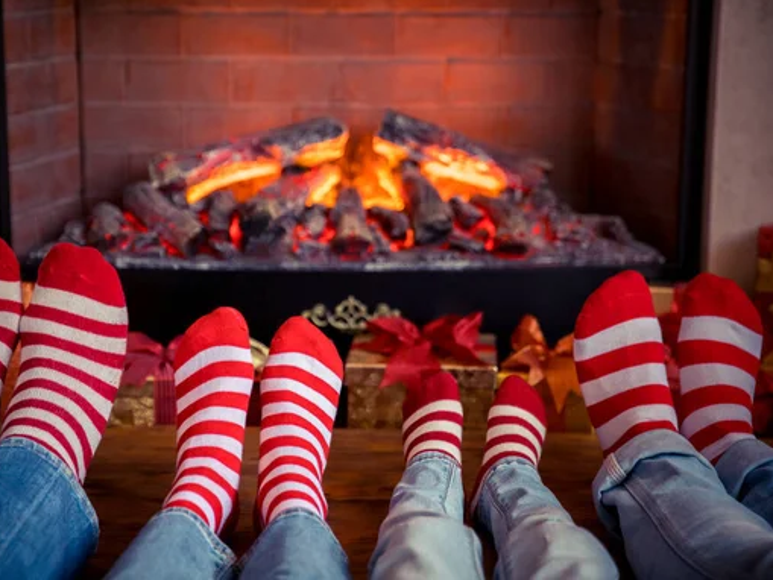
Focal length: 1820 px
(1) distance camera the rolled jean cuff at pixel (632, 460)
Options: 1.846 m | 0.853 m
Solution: 1.846 m
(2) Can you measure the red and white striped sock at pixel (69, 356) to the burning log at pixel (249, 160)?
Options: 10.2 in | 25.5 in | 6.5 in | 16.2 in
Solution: 25.5 in
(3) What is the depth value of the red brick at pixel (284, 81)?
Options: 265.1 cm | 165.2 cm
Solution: 265.1 cm
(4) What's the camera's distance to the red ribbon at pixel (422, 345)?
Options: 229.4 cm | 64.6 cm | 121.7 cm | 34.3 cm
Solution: 229.4 cm
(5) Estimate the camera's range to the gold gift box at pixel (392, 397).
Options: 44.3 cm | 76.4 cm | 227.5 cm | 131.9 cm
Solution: 227.5 cm
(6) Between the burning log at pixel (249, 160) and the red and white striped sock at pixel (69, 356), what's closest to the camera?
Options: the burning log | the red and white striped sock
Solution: the red and white striped sock
